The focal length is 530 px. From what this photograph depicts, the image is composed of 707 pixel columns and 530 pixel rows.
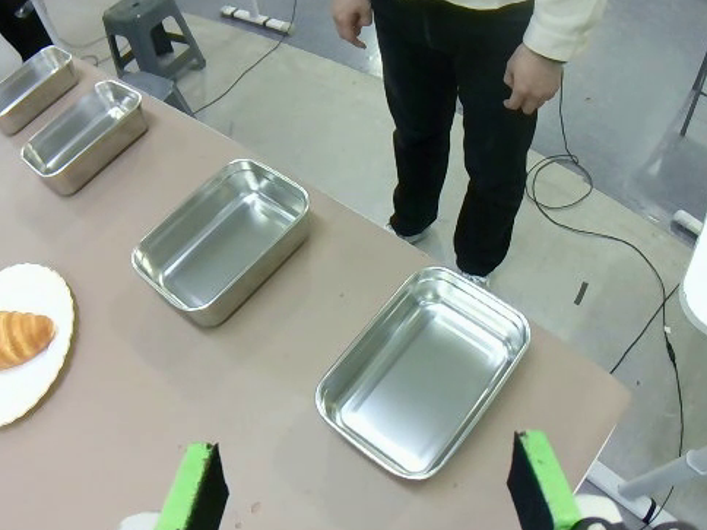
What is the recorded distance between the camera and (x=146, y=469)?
46.1 centimetres

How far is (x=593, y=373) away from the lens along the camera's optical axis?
1.588 feet

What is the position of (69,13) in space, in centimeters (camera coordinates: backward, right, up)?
(-295.4, -190.3, 175.0)

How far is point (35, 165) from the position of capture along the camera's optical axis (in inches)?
26.67

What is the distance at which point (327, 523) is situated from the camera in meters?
0.426

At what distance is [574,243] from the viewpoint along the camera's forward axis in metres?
1.621

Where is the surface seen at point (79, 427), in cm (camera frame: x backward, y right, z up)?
(-48.8, -29.0, -16.8)

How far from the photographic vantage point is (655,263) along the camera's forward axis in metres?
1.559

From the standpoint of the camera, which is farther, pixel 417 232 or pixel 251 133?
pixel 251 133

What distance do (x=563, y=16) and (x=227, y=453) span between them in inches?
27.42

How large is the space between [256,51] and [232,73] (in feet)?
0.612

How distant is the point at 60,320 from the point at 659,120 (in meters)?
2.256

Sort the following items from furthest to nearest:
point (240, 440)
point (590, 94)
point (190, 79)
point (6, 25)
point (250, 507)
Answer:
point (190, 79), point (590, 94), point (6, 25), point (240, 440), point (250, 507)

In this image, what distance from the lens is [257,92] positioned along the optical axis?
2.196 metres

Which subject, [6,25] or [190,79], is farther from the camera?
[190,79]

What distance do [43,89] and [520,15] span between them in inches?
31.92

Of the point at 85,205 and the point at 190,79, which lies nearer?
the point at 85,205

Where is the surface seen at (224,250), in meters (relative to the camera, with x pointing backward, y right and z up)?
(-0.594, -0.148, 0.018)

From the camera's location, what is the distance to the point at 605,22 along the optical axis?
2.357 m

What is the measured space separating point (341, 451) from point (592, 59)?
2.353 metres

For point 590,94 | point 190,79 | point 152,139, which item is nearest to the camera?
point 152,139

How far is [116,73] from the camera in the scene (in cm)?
217.1

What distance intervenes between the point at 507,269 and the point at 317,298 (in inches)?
45.54
